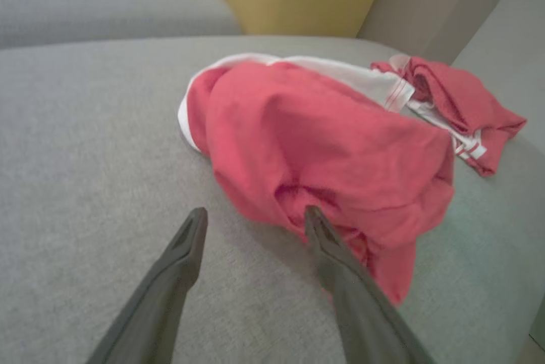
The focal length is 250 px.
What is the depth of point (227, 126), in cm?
11.9
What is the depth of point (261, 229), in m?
0.158
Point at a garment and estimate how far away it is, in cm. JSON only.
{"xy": [452, 101], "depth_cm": 28.6}
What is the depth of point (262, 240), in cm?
15.4
